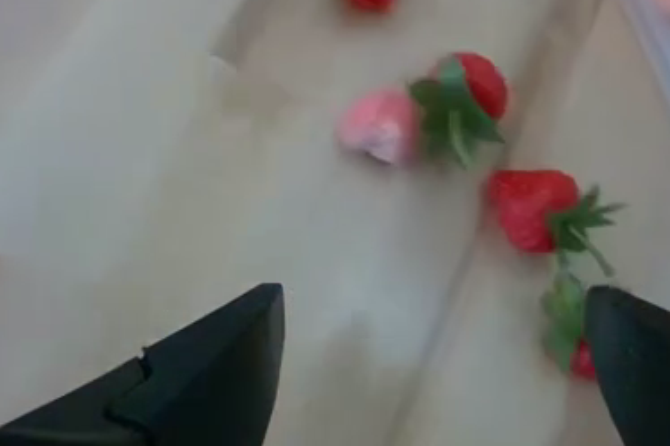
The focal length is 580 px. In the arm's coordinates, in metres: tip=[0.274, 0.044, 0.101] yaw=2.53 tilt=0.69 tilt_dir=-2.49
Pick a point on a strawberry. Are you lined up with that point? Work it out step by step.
Strawberry: pixel (461, 94)
Going straight down, the gripper lands at: (345, 347)
Gap right in the image ~ 0.034 m
Gap up in the image ~ 0.085 m
Image right, in the arm's axes = (cos(yaw), sin(yaw)) = (cos(2.53), sin(2.53)) = (-0.819, 0.574)
Image up, in the arm's axes = (-sin(yaw), cos(yaw)) = (-0.574, -0.819)
Move = gap right * image right + gap up * image up = 0.034 * (-0.819, 0.574) + 0.085 * (-0.574, -0.819) = (-0.077, -0.050) m
Target = tip + move = (0.274, 0.044) + (-0.077, -0.050) = (0.197, -0.006) m
Distance to move = sqrt((-0.077)**2 + (-0.050)**2) = 0.092 m
Lined up (within 0.02 m)? 0.092 >= 0.02, so no
